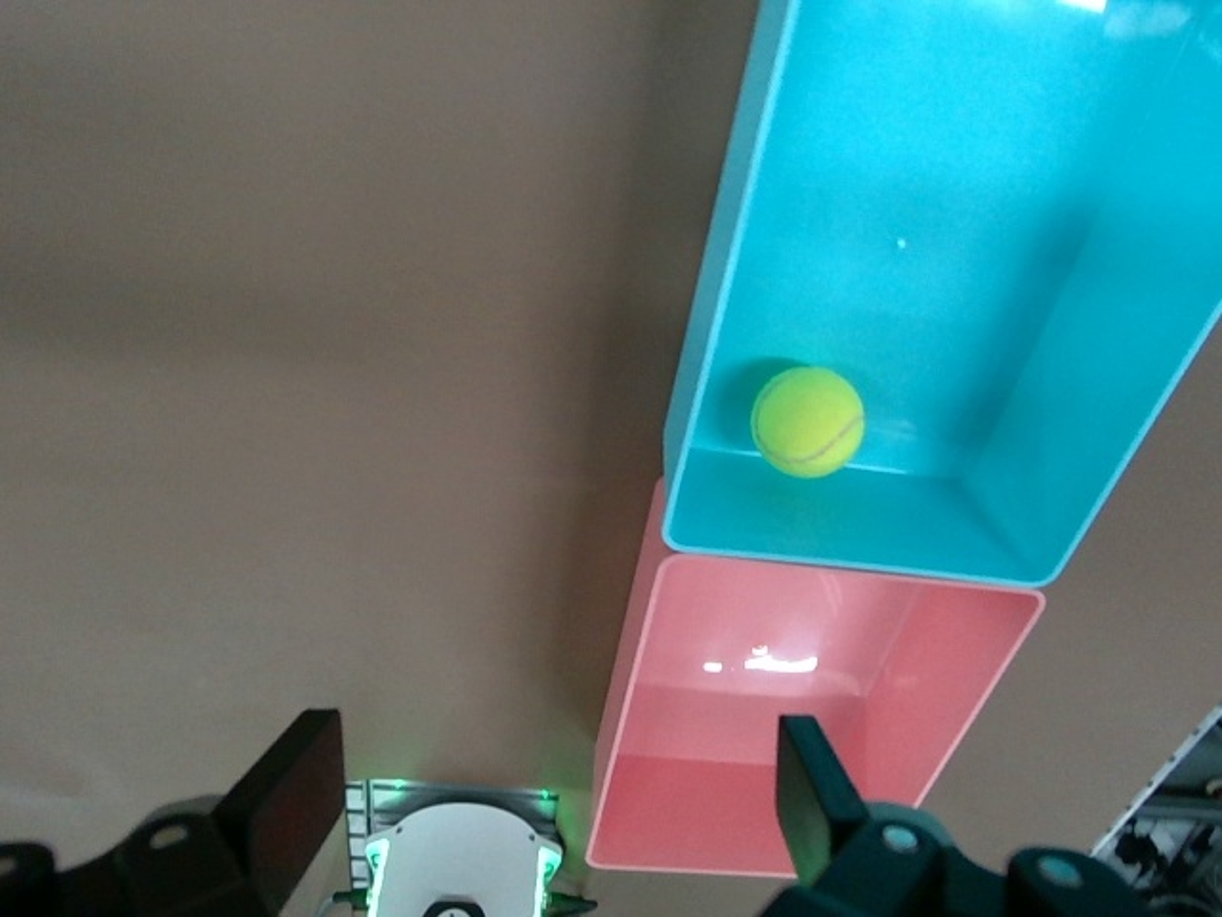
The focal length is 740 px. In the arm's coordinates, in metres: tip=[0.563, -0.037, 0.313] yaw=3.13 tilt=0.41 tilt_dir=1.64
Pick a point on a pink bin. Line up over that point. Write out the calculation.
Pink bin: pixel (732, 644)
Going straight down, the gripper lands at: (570, 295)
Gap right in the image ≈ 0.118 m
Gap up in the image ≈ -0.290 m
Image right, in the arm's axes = (cos(yaw), sin(yaw)) = (cos(3.13), sin(3.13)) = (-1.000, 0.012)
Image up, in the arm's axes = (-sin(yaw), cos(yaw)) = (-0.012, -1.000)
Move = gap right · image right + gap up · image up = 0.118 · (-1.000, 0.012) + (-0.290) · (-0.012, -1.000) = (-0.115, 0.291) m
Target = tip + move = (0.563, -0.037) + (-0.115, 0.291) = (0.448, 0.254) m
Distance to move = √((-0.115)² + 0.291²) = 0.313 m
Lined up to begin with (within 0.02 m)? 0.313 ≥ 0.02, so no
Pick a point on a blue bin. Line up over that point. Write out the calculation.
Blue bin: pixel (969, 211)
Going straight down, the gripper lands at: (570, 295)
Gap right in the image ≈ 0.227 m
Gap up in the image ≈ 0.047 m
Image right, in the arm's axes = (cos(yaw), sin(yaw)) = (cos(3.13), sin(3.13)) = (-1.000, 0.012)
Image up, in the arm's axes = (-sin(yaw), cos(yaw)) = (-0.012, -1.000)
Move = gap right · image right + gap up · image up = 0.227 · (-1.000, 0.012) + 0.047 · (-0.012, -1.000) = (-0.228, -0.044) m
Target = tip + move = (0.563, -0.037) + (-0.228, -0.044) = (0.335, -0.081) m
Distance to move = √((-0.228)² + (-0.044)²) = 0.232 m
Lined up to begin with (within 0.02 m)? 0.232 ≥ 0.02, so no
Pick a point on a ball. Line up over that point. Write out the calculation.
Ball: pixel (808, 415)
Going straight down, the gripper lands at: (570, 295)
Gap right in the image ≈ 0.134 m
Gap up in the image ≈ -0.056 m
Image right, in the arm's axes = (cos(yaw), sin(yaw)) = (cos(3.13), sin(3.13)) = (-1.000, 0.012)
Image up, in the arm's axes = (-sin(yaw), cos(yaw)) = (-0.012, -1.000)
Move = gap right · image right + gap up · image up = 0.134 · (-1.000, 0.012) + (-0.056) · (-0.012, -1.000) = (-0.133, 0.058) m
Target = tip + move = (0.563, -0.037) + (-0.133, 0.058) = (0.430, 0.021) m
Distance to move = √((-0.133)² + 0.058²) = 0.145 m
Lined up to begin with (within 0.02 m)? 0.145 ≥ 0.02, so no
